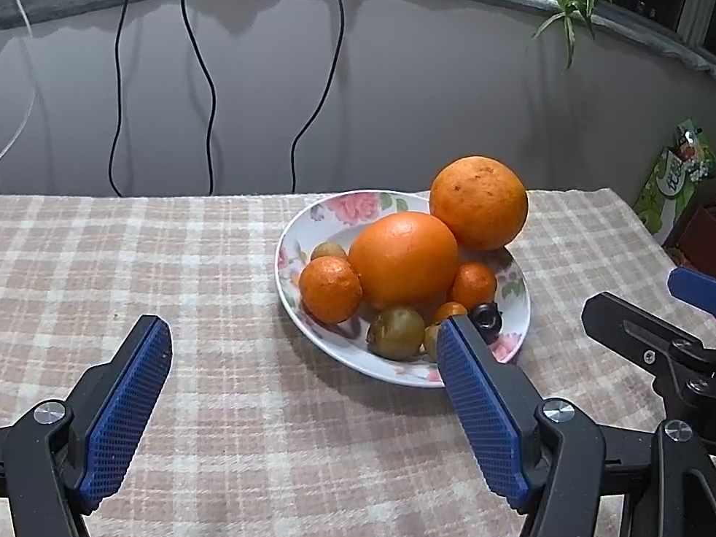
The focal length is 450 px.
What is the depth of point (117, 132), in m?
0.493
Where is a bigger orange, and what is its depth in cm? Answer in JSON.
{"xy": [404, 257], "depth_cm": 25.9}
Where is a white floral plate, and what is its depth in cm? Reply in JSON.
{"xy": [335, 217], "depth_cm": 33.7}
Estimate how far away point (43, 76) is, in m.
0.456
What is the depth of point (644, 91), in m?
0.606
